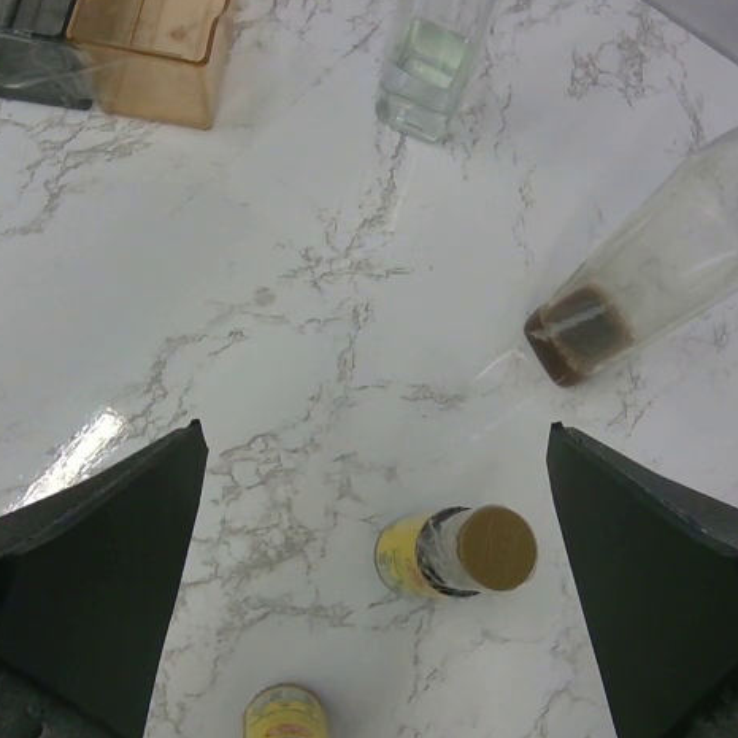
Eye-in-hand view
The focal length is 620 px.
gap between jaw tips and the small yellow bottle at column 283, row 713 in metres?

0.180

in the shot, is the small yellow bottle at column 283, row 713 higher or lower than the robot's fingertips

lower

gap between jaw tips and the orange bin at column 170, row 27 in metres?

0.419

